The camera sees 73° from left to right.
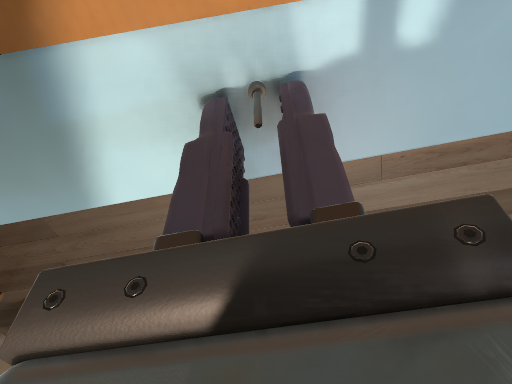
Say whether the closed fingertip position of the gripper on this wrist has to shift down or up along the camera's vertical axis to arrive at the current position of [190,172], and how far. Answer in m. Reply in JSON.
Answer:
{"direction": "down", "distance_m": 0.025}

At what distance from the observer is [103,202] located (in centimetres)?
19.6

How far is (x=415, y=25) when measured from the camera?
0.442ft

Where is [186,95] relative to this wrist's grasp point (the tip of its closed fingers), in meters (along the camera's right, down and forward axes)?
(-0.032, -0.011, 0.003)

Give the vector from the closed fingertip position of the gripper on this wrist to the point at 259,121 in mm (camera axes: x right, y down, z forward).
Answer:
(-1, 5, -21)

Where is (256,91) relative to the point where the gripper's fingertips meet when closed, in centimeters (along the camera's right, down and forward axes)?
(-0.2, -1.1, -0.4)

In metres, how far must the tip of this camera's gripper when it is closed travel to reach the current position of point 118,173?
0.083

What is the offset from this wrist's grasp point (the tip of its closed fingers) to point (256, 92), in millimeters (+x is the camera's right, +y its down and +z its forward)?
(-2, -10, -5)

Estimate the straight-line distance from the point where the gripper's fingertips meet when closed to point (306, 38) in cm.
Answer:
3.7

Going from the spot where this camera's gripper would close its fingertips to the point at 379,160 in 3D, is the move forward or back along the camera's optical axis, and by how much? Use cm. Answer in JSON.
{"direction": "forward", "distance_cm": 95.7}

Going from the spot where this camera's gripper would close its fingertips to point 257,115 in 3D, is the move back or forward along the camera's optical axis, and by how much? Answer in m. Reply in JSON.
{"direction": "back", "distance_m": 0.019}

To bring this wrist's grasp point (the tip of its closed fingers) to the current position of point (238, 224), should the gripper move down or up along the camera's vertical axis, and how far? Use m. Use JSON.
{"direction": "down", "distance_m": 0.042}

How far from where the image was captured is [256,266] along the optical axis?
0.211 feet

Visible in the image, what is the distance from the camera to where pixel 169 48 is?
0.457 ft

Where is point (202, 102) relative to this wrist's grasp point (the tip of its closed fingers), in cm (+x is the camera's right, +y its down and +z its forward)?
(-2.6, -0.8, 0.5)

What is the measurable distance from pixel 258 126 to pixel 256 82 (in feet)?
0.094

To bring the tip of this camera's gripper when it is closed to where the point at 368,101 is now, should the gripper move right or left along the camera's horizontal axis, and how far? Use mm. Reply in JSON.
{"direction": "right", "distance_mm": 49}

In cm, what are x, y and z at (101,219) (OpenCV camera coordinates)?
(-56.4, 10.0, 127.0)
